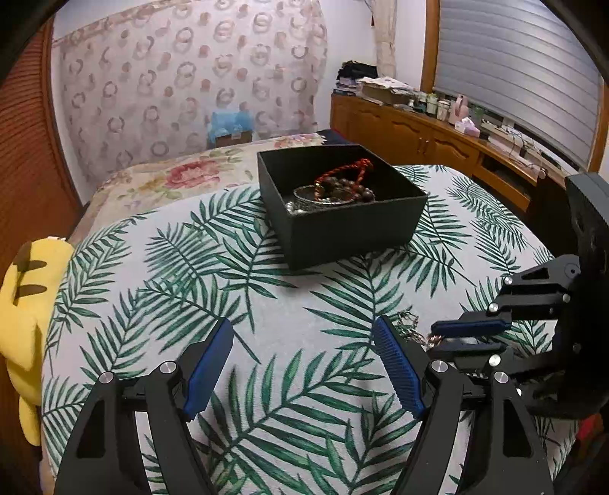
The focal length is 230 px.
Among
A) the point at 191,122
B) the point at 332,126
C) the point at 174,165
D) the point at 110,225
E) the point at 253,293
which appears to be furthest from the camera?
the point at 332,126

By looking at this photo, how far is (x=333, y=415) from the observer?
11.5 centimetres

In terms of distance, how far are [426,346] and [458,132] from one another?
1446 millimetres

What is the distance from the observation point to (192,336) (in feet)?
0.48

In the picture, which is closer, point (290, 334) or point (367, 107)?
point (290, 334)

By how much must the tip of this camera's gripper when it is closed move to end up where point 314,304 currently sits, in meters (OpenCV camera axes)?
(0.008, -0.001, 0.040)

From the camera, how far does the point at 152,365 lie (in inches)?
4.97

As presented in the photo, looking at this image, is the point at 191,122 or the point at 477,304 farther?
the point at 191,122

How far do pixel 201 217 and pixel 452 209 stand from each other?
1.060ft

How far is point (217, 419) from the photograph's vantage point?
108 mm

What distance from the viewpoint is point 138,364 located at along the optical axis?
4.90 inches

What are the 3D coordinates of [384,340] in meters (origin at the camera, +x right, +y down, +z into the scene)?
(0.038, 0.038, 0.101)

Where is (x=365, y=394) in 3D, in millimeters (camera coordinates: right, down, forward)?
(38, 83, 124)

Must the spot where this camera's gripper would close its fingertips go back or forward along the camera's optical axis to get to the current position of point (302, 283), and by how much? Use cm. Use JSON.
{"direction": "forward", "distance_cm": 5.3}

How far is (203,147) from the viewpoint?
5.630 feet

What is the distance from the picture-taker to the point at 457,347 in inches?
4.64

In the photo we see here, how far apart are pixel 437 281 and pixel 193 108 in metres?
2.04

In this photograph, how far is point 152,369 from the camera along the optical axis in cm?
12.4

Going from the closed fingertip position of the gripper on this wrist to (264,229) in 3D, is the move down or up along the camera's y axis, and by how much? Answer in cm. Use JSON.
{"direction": "up", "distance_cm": 6.4}

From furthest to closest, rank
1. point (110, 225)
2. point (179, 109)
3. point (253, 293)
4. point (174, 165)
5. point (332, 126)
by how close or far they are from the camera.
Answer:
point (332, 126) > point (179, 109) > point (174, 165) > point (110, 225) > point (253, 293)

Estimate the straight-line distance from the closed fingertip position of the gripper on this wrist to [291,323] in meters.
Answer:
0.03

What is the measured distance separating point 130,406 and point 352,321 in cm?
14.5

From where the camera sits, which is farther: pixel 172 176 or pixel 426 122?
pixel 426 122

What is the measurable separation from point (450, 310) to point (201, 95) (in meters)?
2.07

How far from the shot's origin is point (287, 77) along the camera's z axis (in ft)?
5.15

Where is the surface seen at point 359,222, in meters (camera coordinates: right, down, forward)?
(0.042, -0.028, 0.173)

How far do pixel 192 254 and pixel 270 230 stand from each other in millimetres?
78
